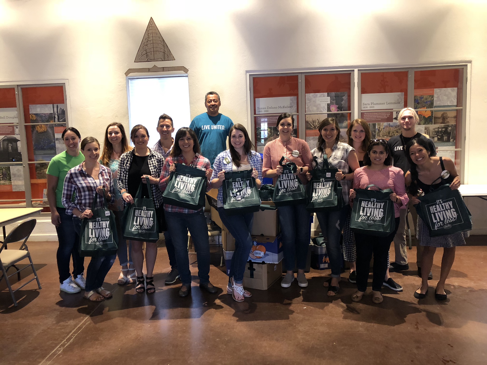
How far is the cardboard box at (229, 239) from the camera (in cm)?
383.8
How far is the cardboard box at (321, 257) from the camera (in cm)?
403.1
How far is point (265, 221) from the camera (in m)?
3.611
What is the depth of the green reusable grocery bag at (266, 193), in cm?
380.5
